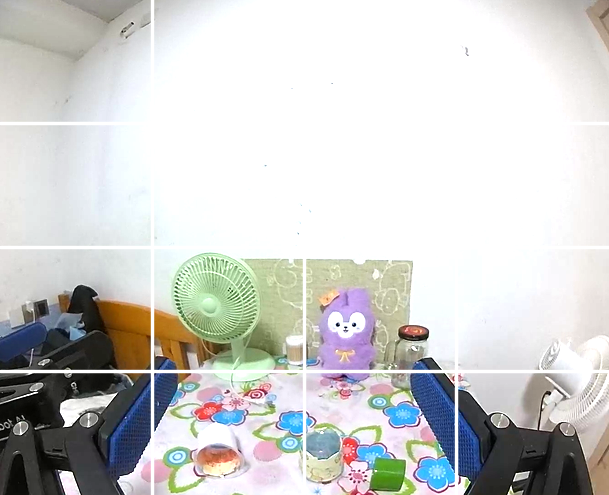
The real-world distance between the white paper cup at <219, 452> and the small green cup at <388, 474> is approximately 287 millimeters.
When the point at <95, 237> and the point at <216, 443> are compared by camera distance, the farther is the point at <95, 237>.
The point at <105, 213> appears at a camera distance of 926 millimeters.
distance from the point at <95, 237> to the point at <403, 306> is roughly 1187 millimeters
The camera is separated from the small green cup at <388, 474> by 279 millimeters.
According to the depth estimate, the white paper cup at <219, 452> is 374 millimeters from the camera.
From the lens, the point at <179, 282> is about 608 millimeters away.
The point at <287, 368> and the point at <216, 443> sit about 394 millimeters from each other.
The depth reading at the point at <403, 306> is 704 millimeters.
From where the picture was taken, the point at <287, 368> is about 708 millimeters away.
